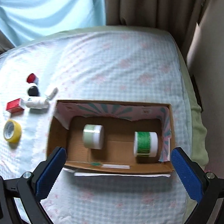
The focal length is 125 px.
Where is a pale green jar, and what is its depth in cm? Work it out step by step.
Position in the image: (93, 136)
Endpoints: (92, 149), (94, 124)
Span in the image = √((94 - 92)² + (149 - 124)²) = 25 px
True span ≈ 6.7 cm
Depth = focal length · true span / span in the image = 125 · 6.7 / 25 = 33.5 cm
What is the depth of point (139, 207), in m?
0.28
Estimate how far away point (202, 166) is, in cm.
32.3
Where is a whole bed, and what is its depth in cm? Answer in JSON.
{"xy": [117, 71], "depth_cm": 46.7}
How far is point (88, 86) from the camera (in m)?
0.45
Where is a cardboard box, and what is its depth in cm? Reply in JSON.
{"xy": [109, 168], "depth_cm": 26.9}
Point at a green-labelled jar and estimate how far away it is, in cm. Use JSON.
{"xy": [145, 144], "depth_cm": 29.2}
